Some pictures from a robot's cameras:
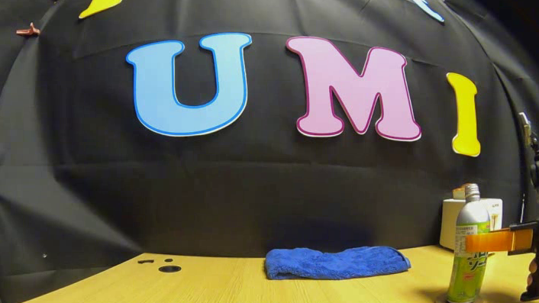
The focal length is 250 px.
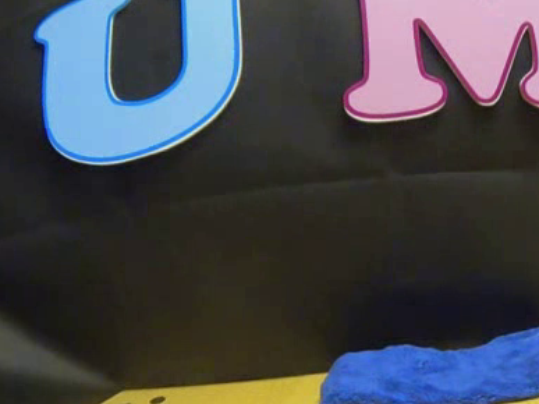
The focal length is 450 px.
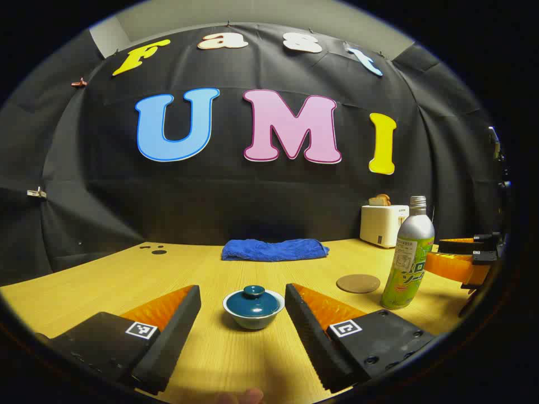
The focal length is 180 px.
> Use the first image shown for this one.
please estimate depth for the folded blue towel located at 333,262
The folded blue towel located at 333,262 has a depth from the camera of 0.510 metres.
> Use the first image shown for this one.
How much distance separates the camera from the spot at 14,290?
In camera coordinates, the spot at 14,290 has a depth of 0.244 metres.
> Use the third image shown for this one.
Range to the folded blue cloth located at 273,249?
In camera coordinates, the folded blue cloth located at 273,249 has a depth of 0.587 metres.
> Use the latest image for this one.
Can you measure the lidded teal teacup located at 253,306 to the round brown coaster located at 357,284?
Measured in 3D, the distance from the lidded teal teacup located at 253,306 to the round brown coaster located at 357,284 is 0.224 metres.
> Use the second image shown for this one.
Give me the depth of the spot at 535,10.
The spot at 535,10 is at a depth of 0.459 metres.
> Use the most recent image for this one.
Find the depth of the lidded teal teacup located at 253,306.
The estimated depth of the lidded teal teacup located at 253,306 from the camera is 0.161 metres.
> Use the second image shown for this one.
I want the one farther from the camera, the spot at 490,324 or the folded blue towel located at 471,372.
As for the spot at 490,324 and the folded blue towel located at 471,372, the farther away is the spot at 490,324.
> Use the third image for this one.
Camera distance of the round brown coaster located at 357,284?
The scene depth at the round brown coaster located at 357,284 is 0.277 metres.
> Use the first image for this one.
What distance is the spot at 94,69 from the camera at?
The estimated depth of the spot at 94,69 from the camera is 0.537 metres.
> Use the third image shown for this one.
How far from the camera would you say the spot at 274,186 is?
The spot at 274,186 appears at a camera distance of 0.633 metres.
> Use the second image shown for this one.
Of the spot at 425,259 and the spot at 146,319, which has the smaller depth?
For the spot at 425,259 versus the spot at 146,319, closer to the camera is the spot at 425,259.
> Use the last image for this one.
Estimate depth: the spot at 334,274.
As far as I can tell, the spot at 334,274 is 0.354 metres from the camera.
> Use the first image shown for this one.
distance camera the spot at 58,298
In camera coordinates, the spot at 58,298 has a depth of 0.199 metres.
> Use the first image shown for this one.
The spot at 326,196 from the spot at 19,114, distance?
The spot at 326,196 and the spot at 19,114 are 0.854 metres apart.
